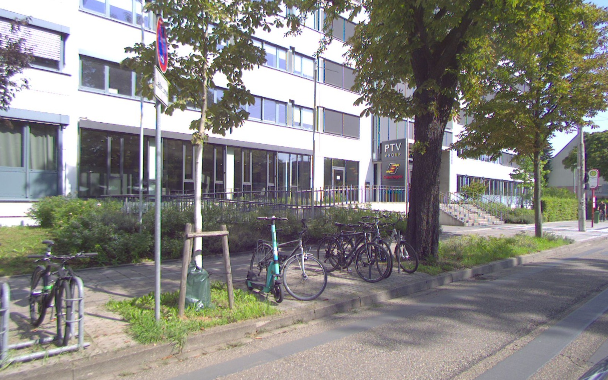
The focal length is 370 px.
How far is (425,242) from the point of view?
28.8ft

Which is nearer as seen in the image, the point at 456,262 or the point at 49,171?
the point at 456,262

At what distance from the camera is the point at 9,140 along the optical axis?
11.9m

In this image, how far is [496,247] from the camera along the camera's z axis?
10.1 meters

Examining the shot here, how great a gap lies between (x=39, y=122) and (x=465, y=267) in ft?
45.4

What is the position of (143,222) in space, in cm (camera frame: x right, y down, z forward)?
(-415, 81, 943)

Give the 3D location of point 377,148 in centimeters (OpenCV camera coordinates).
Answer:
(524, -283, 2703)

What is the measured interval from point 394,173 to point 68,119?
19803 mm

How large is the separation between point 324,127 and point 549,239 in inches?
540

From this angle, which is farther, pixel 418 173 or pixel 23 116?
pixel 23 116

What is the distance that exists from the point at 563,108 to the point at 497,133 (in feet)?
9.64

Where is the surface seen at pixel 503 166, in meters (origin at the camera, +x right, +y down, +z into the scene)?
(22.41, -2.54, 43.36)

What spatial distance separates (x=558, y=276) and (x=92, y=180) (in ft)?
53.8

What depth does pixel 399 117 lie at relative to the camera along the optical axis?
8.61 meters

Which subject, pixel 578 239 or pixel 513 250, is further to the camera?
pixel 578 239

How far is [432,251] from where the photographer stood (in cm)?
873

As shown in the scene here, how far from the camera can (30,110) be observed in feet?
39.4

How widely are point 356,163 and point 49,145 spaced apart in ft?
67.5

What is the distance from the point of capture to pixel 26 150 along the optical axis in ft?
39.6

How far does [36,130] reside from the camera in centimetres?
1242

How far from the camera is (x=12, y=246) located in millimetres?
7824

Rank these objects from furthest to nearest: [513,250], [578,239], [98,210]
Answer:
1. [578,239]
2. [513,250]
3. [98,210]

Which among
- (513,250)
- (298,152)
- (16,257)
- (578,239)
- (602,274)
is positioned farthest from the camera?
(298,152)
